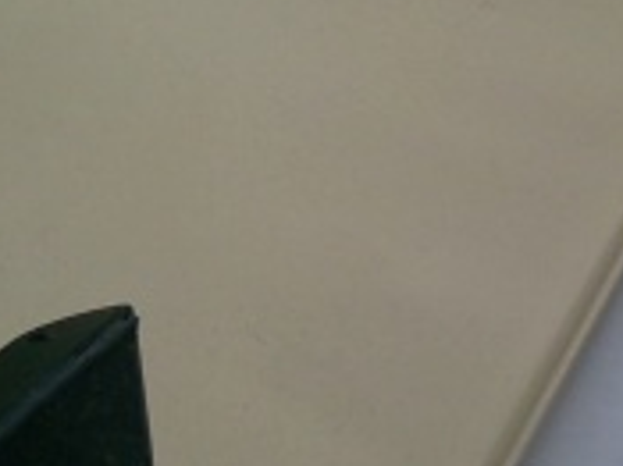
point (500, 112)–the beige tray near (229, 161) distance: 9 cm
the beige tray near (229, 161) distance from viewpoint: 26 cm
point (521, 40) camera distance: 25 cm
